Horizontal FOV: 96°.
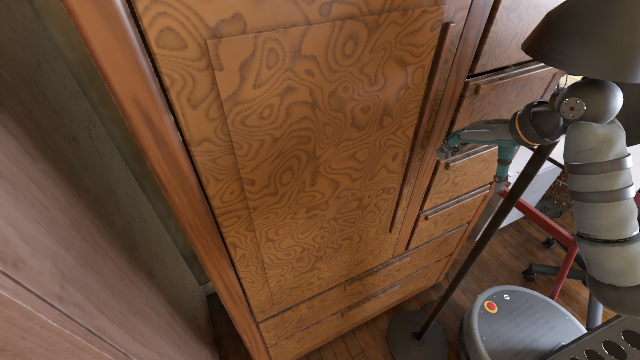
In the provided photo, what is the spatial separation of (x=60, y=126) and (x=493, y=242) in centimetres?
187.9

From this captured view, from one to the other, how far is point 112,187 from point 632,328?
128.8 cm

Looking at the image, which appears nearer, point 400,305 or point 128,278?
point 128,278

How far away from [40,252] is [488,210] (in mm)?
1639

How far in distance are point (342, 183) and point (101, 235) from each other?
459mm

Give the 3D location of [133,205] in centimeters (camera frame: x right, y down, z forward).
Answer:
(-49.6, 6.8, 77.2)

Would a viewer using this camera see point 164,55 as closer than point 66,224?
Yes

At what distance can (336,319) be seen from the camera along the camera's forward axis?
1.112 meters

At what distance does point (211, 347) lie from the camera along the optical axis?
114.2 cm

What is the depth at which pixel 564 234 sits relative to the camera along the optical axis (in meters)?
1.090

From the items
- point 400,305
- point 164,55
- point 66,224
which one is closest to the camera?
point 164,55

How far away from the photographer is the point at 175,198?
0.442 m

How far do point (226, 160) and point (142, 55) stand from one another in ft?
0.560

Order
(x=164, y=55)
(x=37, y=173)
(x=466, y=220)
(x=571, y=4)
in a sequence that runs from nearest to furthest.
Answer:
(x=164, y=55) < (x=571, y=4) < (x=37, y=173) < (x=466, y=220)

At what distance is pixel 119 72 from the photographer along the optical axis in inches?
12.21

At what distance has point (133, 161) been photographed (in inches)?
33.45

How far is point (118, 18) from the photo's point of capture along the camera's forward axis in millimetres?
282

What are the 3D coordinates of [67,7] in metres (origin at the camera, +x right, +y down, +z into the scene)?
(-0.230, -0.157, 0.264)

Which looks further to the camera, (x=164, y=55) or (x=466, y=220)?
(x=466, y=220)

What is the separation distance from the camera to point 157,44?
308 mm

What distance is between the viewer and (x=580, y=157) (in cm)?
36.3

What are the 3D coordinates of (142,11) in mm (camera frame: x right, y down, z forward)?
(-175, -166, 286)

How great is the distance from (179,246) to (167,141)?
898 millimetres
